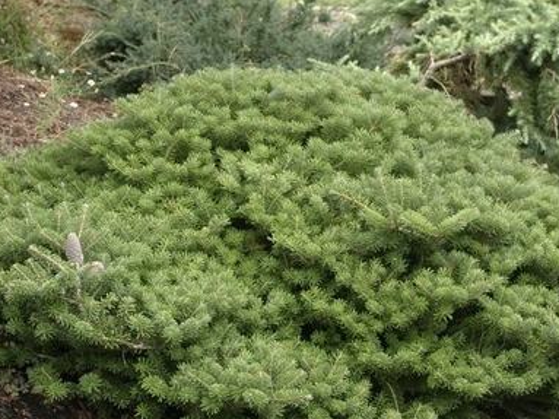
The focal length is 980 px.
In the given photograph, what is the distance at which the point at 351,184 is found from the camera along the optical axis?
311cm

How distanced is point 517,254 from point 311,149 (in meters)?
0.80

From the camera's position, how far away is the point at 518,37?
479 cm

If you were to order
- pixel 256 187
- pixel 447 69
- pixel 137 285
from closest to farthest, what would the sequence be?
1. pixel 137 285
2. pixel 256 187
3. pixel 447 69

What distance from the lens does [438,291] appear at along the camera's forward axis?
2.78 metres

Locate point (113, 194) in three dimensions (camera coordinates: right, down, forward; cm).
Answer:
(-55, -5, 326)

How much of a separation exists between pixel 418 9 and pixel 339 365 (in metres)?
3.40

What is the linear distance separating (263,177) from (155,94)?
0.67 meters

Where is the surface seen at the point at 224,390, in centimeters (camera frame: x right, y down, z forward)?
(-14, 46, 249)

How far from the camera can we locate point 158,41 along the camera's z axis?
19.0 feet

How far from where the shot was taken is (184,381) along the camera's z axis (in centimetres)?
256

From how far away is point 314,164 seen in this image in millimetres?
3294

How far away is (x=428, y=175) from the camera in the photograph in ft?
10.6

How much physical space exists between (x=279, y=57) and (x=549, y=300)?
3.07 m

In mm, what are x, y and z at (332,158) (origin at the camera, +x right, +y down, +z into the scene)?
(179, -173, 3351)

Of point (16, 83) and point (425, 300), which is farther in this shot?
point (16, 83)

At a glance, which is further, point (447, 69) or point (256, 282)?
point (447, 69)

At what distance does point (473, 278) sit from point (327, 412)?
1.96ft

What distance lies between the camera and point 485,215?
9.83ft

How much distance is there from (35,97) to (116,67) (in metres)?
0.64

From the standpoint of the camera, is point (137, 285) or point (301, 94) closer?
point (137, 285)

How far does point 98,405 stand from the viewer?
9.12 feet

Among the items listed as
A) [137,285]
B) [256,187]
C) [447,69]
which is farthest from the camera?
[447,69]
